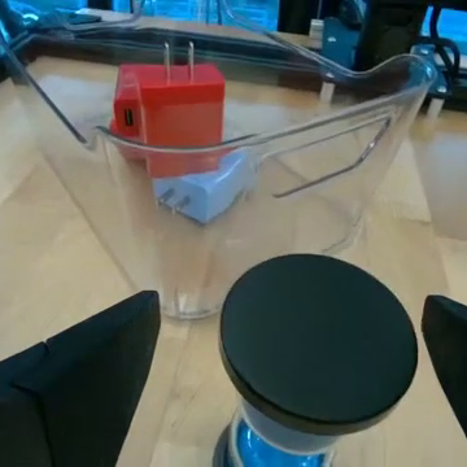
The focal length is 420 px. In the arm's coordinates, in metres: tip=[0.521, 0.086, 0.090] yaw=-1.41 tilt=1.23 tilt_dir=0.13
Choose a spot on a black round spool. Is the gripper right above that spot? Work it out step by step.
Black round spool: pixel (318, 340)
Where the gripper would land: (289, 311)
Gap right in the image: about 0.005 m
Gap up in the image: about -0.015 m
Image right, in the arm's axes = (cos(yaw), sin(yaw)) = (cos(-1.41), sin(-1.41)) = (0.160, -0.987)
Image up, in the arm's axes = (-sin(yaw), cos(yaw)) = (0.987, 0.160)
Move = gap right * image right + gap up * image up = 0.005 * (0.160, -0.987) + (-0.015) * (0.987, 0.160) = (-0.014, -0.007) m
Target = tip + move = (0.521, 0.086) + (-0.014, -0.007) = (0.507, 0.079) m
Distance to move = sqrt((-0.014)^2 + (-0.007)^2) = 0.016 m
Lined up (within 0.02 m)? 0.016 < 0.02, so yes
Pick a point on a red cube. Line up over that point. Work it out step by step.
Red cube: pixel (171, 116)
Where the gripper would land: (289, 311)
Gap right in the image: about -0.052 m
Gap up in the image: about 0.145 m
Image right, in the arm's axes = (cos(yaw), sin(yaw)) = (cos(-1.41), sin(-1.41)) = (0.160, -0.987)
Image up, in the arm's axes = (-sin(yaw), cos(yaw)) = (0.987, 0.160)
Move = gap right * image right + gap up * image up = -0.052 * (0.160, -0.987) + 0.145 * (0.987, 0.160) = (0.135, 0.075) m
Target = tip + move = (0.521, 0.086) + (0.135, 0.075) = (0.656, 0.161) m
Distance to move = sqrt(0.135^2 + 0.075^2) = 0.154 m
Lined up already (within 0.02 m)? 0.154 >= 0.02, so no
